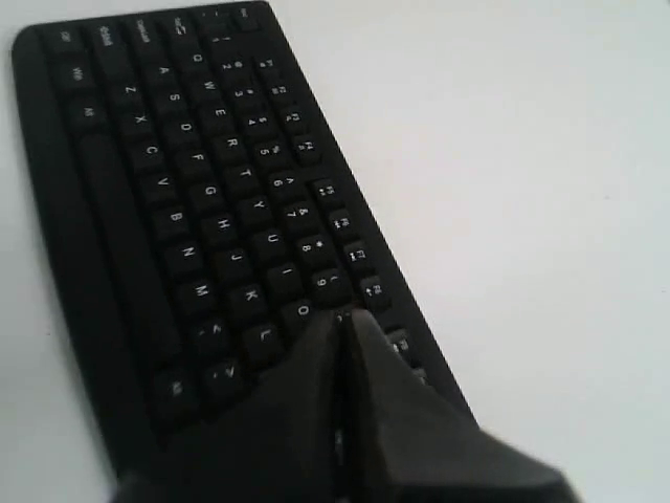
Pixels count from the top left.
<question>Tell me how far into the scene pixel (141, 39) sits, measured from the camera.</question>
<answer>The camera is 0.274 meters from pixel (141, 39).</answer>
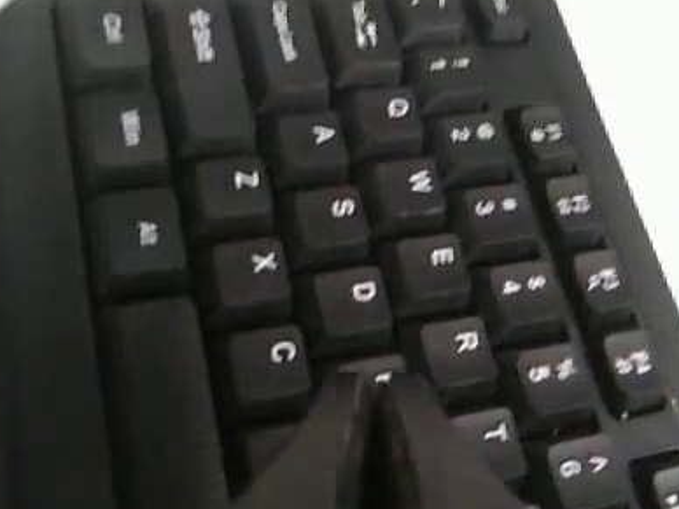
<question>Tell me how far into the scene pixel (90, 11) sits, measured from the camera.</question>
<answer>The camera is 0.192 meters from pixel (90, 11).</answer>
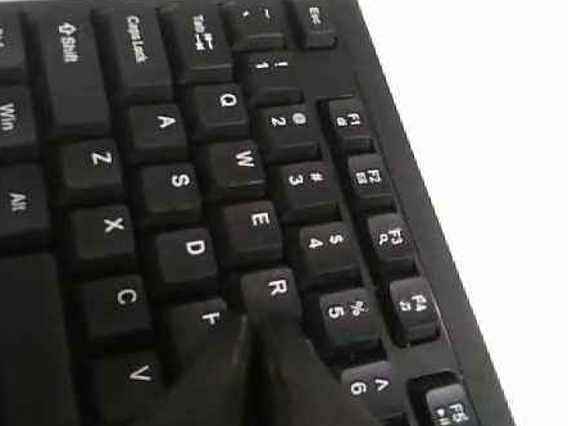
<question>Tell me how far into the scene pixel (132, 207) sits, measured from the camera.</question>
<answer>The camera is 0.162 meters from pixel (132, 207).</answer>
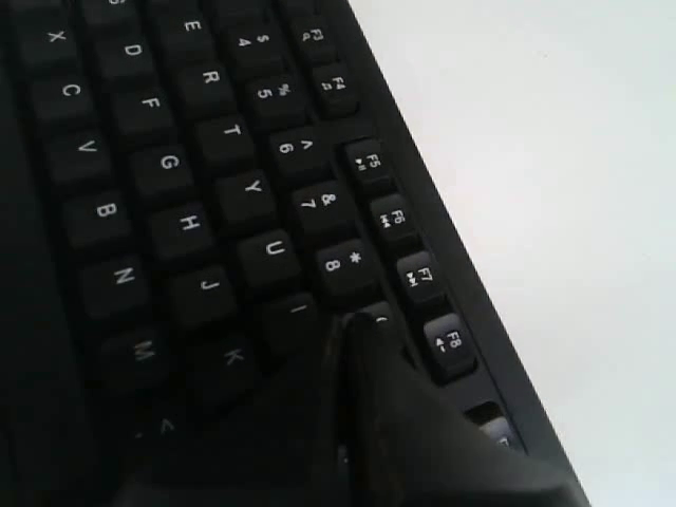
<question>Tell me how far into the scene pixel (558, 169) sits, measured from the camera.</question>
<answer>The camera is 0.197 meters from pixel (558, 169).</answer>
